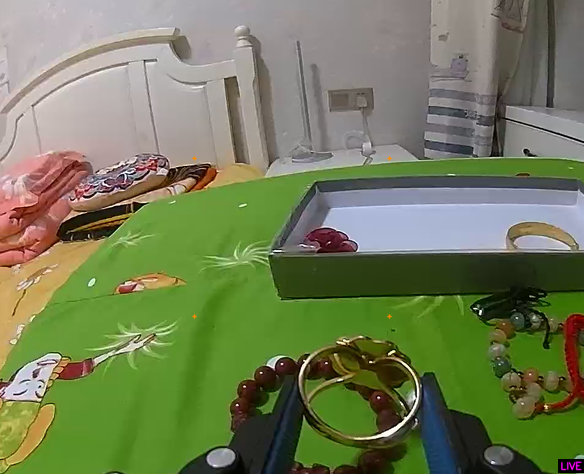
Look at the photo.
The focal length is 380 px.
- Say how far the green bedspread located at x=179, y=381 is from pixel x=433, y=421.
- The real-world distance between the green bedspread located at x=179, y=381 and pixel x=433, y=421 is approximately 155mm.
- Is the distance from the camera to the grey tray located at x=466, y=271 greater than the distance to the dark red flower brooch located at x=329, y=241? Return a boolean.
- False
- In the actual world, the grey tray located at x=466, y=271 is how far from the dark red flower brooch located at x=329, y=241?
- From the grey tray located at x=466, y=271 to the dark red flower brooch located at x=329, y=241 it is 99mm.
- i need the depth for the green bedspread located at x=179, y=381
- The green bedspread located at x=179, y=381 appears at a camera distance of 198mm.
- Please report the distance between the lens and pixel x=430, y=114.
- Looking through the camera, pixel x=430, y=114 is about 1164mm away.
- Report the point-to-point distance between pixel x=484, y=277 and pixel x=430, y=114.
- The 3D distance between pixel x=484, y=277 and pixel x=430, y=114 comes to 1101mm.
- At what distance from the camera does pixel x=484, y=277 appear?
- In this image, the depth of pixel x=484, y=277 is roughly 214mm.
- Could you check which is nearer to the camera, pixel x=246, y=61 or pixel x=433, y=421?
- Comparing pixel x=246, y=61 with pixel x=433, y=421, the nearer to the camera is pixel x=433, y=421.
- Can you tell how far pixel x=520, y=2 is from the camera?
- Seen from the camera, pixel x=520, y=2 lies at a depth of 749mm.
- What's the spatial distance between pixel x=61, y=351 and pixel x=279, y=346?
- Measured point to point, pixel x=61, y=351 and pixel x=279, y=346 are 184mm apart.
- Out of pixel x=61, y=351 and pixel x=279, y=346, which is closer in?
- In the comparison between pixel x=61, y=351 and pixel x=279, y=346, the closer to the camera is pixel x=279, y=346.
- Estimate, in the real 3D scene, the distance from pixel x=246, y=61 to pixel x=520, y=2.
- The estimated distance from pixel x=520, y=2 to pixel x=246, y=61 is 964mm.
